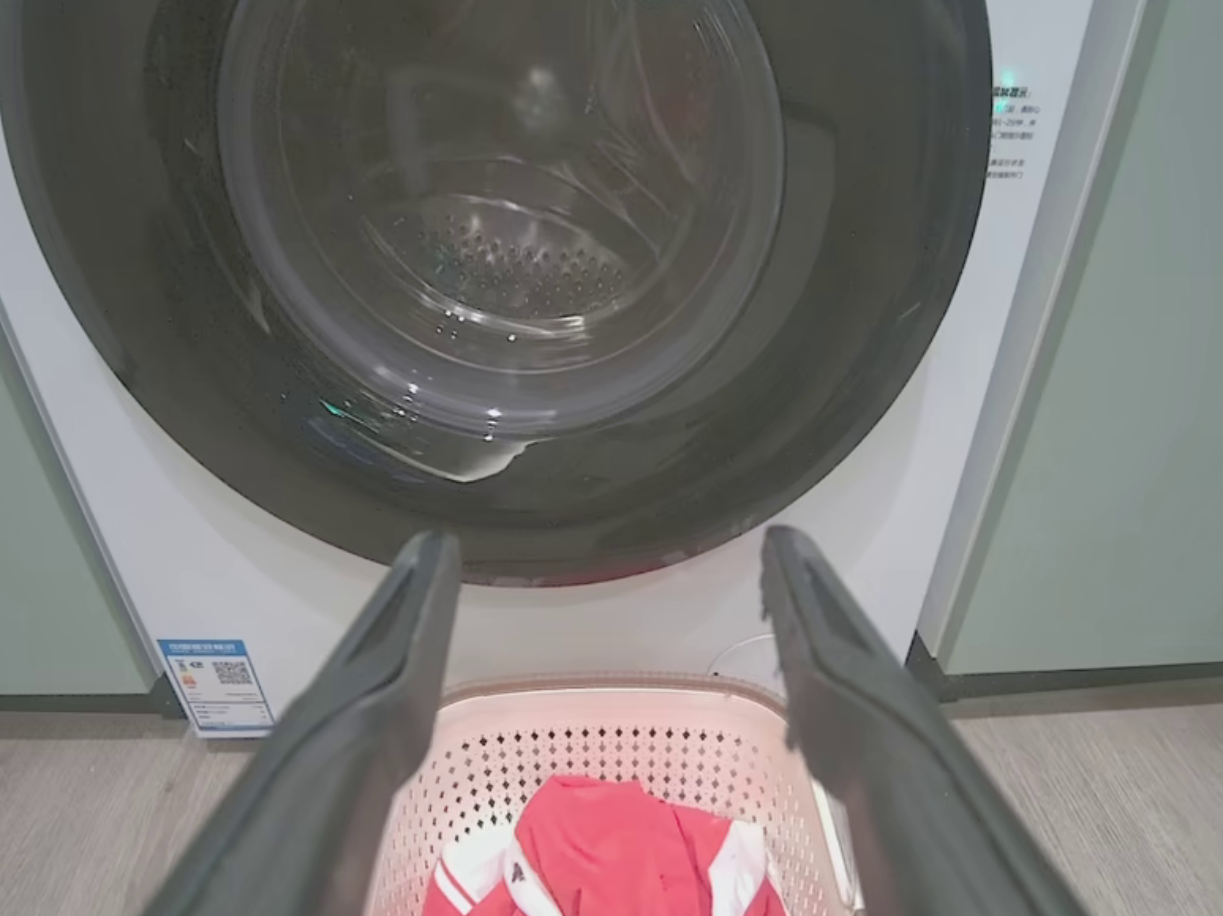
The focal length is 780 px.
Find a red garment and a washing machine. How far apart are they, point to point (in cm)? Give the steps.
Red garment: pixel (604, 910), depth ≈ 48.9 cm
Washing machine: pixel (504, 210), depth ≈ 46.7 cm
Difference in the image plane ≈ 43.9 cm
Depth difference = 48.9 − 46.7 = 2.2 cm
Straight-line distance = √(difference in the image plane² + depth difference²) = √(43.9² + 2.2²) = 44.0 cm
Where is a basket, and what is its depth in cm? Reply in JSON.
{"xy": [680, 736], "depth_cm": 59.0}
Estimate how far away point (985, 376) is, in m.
0.506
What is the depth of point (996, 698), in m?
0.757
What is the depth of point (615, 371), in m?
0.519
